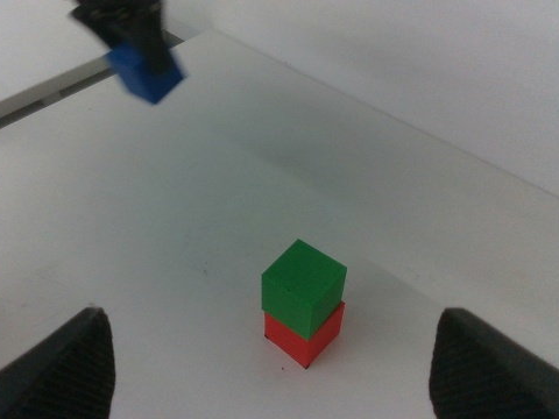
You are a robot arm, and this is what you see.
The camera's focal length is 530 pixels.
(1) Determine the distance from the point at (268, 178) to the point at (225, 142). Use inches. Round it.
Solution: Approx. 3 inches
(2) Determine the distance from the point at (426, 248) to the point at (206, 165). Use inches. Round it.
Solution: Approx. 11 inches
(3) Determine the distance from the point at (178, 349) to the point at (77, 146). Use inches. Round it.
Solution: Approx. 13 inches
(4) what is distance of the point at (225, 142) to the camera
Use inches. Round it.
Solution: Approx. 27 inches
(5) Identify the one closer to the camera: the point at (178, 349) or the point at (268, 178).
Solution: The point at (178, 349)
